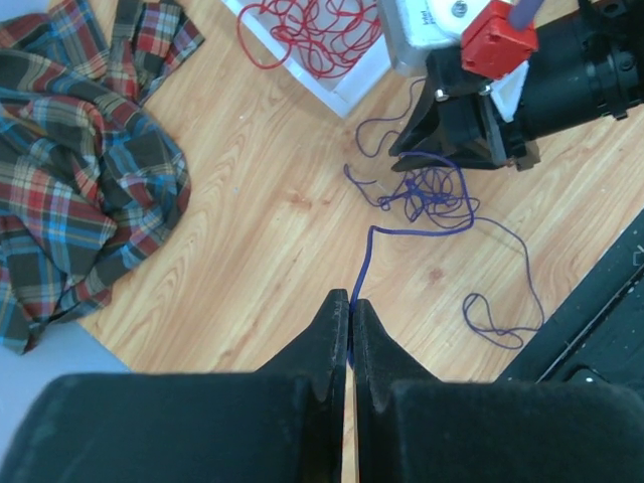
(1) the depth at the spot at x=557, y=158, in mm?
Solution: ~402 millimeters
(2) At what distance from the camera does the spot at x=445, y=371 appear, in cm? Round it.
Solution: ~46 centimeters
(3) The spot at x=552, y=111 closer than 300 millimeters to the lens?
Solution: Yes
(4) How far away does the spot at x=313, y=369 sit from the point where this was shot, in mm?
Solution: ~81 millimeters
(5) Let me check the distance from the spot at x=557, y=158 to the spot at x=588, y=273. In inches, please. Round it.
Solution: ~5 inches
